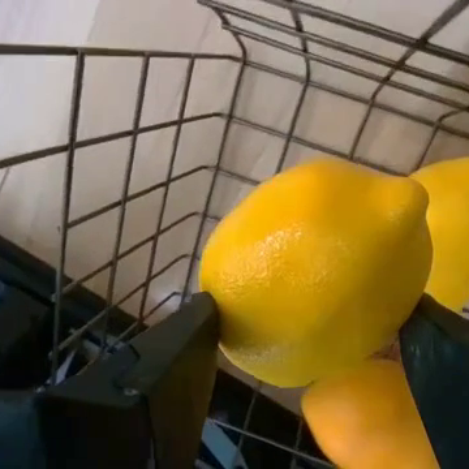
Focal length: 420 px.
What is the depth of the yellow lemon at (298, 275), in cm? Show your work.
Real span ≈ 4.7 cm
Edges: (219, 309), (425, 223)
Apparent span = sqrt((425 - 219)^2 + (309 - 223)^2) = 223 px
Distance = focal length * real span / apparent span = 420 * 4.7 / 223 = 8.9 cm
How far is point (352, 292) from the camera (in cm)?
8.3
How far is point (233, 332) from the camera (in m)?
0.093
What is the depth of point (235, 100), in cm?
18.9
